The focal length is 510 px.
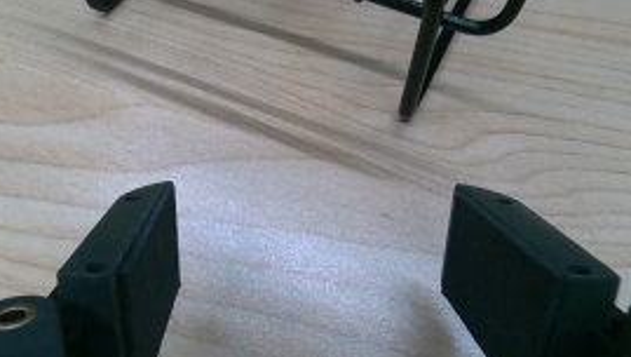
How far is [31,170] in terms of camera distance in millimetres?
133

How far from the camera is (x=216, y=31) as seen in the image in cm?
16.4

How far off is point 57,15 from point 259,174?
9.7 centimetres

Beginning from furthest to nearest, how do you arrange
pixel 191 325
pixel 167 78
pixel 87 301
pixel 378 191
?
pixel 167 78, pixel 378 191, pixel 191 325, pixel 87 301

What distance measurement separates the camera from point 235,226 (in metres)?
0.12

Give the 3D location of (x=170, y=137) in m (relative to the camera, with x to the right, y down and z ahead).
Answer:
(-0.041, -0.011, 0.140)

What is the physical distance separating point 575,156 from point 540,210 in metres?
0.02

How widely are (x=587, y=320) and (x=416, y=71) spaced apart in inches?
2.77

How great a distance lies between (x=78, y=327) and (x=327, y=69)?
0.11 metres

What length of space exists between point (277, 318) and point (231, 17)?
10.2cm

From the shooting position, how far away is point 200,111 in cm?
14.5

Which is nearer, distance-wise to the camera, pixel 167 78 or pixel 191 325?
pixel 191 325

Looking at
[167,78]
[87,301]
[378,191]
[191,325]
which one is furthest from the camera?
[167,78]

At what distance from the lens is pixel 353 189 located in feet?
0.43

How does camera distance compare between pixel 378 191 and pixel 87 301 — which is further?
pixel 378 191

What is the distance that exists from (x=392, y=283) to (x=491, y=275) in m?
0.04

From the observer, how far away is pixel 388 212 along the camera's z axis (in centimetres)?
12.8

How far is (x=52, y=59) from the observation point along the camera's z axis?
0.511ft

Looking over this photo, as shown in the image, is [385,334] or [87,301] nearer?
[87,301]

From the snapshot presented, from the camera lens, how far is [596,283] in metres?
0.07

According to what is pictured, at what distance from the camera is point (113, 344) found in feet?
0.22

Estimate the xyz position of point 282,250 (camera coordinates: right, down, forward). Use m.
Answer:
(-0.008, 0.017, 0.122)

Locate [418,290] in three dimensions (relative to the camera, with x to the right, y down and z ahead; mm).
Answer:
(23, 25, 117)
